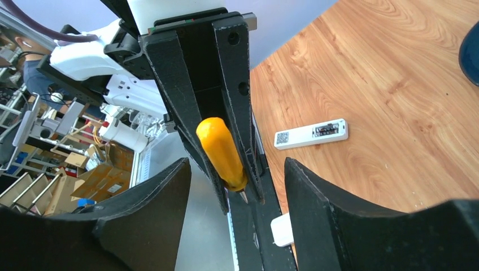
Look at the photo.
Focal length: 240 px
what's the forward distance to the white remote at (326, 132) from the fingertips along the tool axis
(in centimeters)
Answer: Around 21.1 centimeters forward.
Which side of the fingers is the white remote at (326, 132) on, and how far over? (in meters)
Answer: That's 0.173 meters right.
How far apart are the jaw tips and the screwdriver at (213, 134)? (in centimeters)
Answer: It's 4.2 centimeters.
